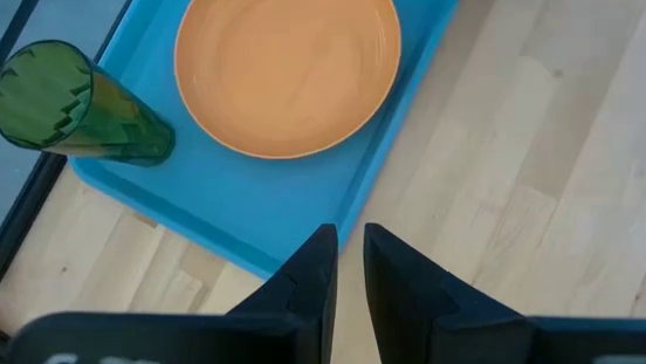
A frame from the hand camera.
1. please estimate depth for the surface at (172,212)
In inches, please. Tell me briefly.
The camera is 16.4 inches from the surface at (172,212).
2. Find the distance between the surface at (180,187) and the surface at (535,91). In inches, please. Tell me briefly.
They're about 15.8 inches apart.
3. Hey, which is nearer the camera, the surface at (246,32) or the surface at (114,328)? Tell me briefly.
The surface at (114,328) sits closer.
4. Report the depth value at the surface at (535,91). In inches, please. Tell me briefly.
It's about 15.9 inches away.
